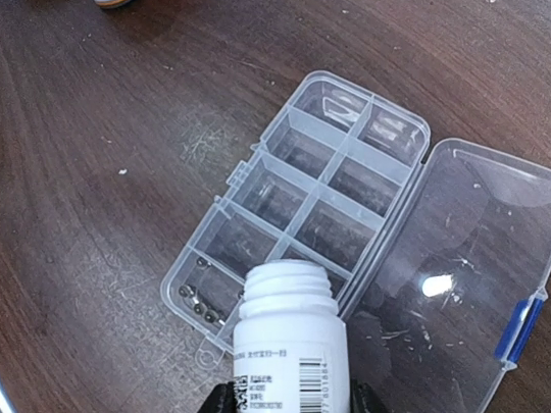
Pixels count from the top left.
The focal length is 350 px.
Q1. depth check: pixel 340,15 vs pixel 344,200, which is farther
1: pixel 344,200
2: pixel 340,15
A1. 2: pixel 340,15

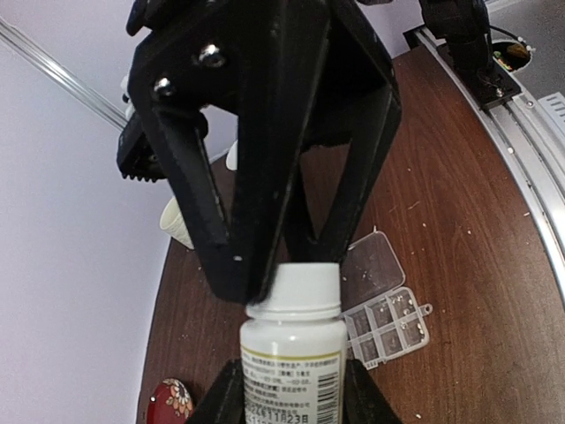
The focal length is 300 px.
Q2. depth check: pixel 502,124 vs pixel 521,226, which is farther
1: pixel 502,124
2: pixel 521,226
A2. 1: pixel 502,124

